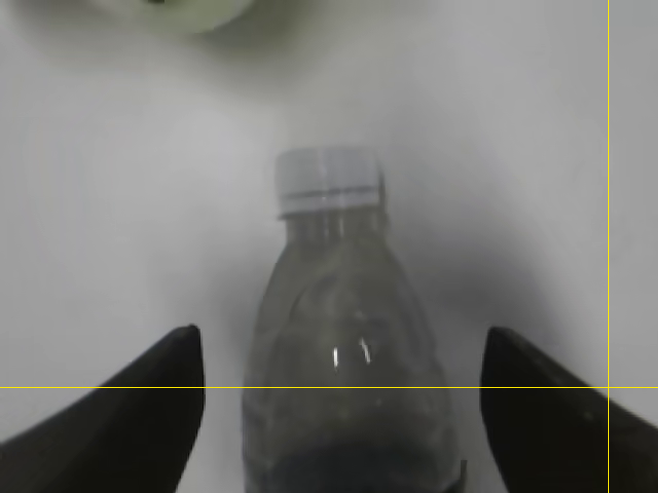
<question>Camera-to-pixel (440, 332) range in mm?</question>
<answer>approx. 184 millimetres</answer>
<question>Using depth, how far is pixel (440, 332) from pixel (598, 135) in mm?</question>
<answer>approx. 90 millimetres</answer>
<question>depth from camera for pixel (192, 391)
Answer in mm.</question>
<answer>approx. 112 millimetres</answer>
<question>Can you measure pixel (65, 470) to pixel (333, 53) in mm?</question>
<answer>approx. 151 millimetres</answer>
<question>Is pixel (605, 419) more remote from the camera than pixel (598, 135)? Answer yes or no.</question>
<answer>no</answer>
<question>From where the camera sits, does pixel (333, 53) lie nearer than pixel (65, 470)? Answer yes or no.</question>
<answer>no</answer>
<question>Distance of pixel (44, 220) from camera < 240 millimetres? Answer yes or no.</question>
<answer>yes</answer>
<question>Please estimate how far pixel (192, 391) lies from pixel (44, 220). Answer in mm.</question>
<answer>approx. 106 millimetres</answer>
